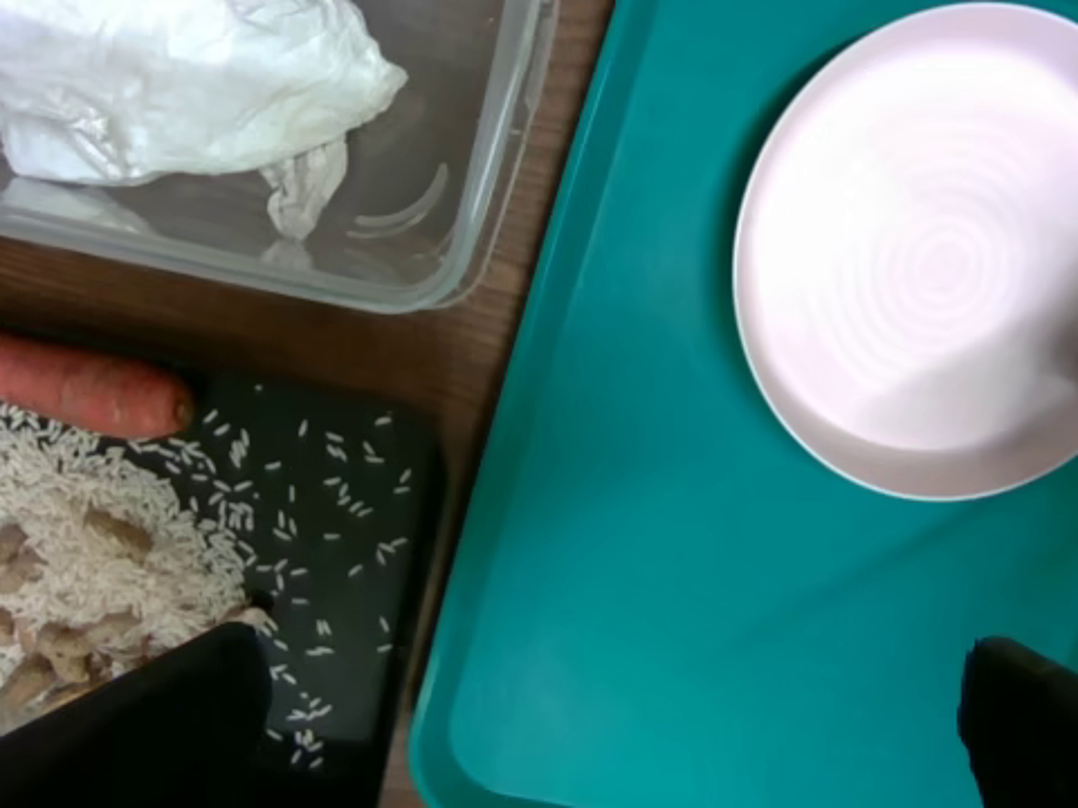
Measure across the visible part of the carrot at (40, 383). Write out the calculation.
True size ≈ 2.3 cm
Endpoints: (35, 410), (48, 344)
Apparent size = √((48 − 35)² + (410 − 344)²) = 67 px
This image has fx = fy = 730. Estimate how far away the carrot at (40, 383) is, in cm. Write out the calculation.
Depth = focal length × true size ÷ apparent size = 730 × 2.3 ÷ 67 = 25.1 cm
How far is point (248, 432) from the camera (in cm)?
27.7
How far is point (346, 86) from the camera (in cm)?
23.3
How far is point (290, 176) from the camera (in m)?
0.241
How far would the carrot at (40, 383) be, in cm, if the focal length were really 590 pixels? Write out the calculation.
Depth = focal length × true size ÷ apparent size = 590 × 2.3 ÷ 67 = 20.3 cm
